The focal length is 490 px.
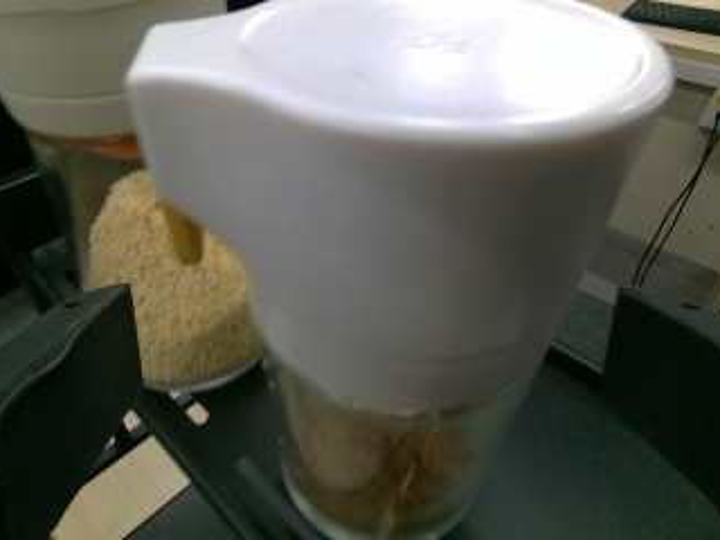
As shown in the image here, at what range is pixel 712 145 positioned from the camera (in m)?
1.215

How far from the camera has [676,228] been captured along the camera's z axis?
1382mm

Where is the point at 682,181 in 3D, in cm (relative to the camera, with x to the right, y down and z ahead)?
(82.6, -22.9, 131.0)

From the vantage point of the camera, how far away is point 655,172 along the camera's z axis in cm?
135.1

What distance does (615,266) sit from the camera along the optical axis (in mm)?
1575

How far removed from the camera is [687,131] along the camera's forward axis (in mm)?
1246

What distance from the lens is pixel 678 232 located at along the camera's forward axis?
1385 mm

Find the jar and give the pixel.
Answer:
(390,280)

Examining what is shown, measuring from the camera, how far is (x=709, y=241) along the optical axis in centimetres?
133.3

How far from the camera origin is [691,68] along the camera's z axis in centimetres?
116.8
